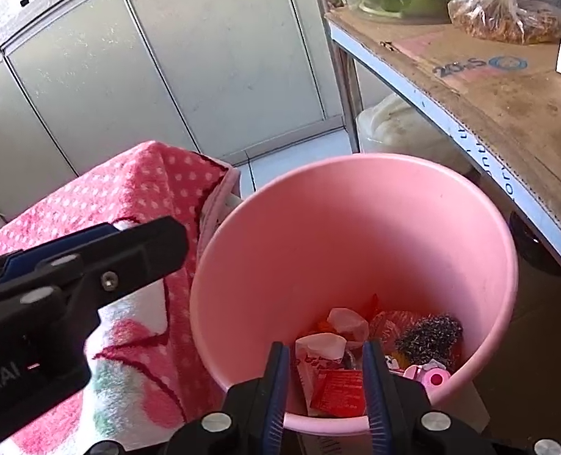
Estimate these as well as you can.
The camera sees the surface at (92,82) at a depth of 912 mm.
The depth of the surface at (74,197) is 359 mm.
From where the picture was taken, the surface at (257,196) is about 316 mm away.
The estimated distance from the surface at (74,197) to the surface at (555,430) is 637 mm.
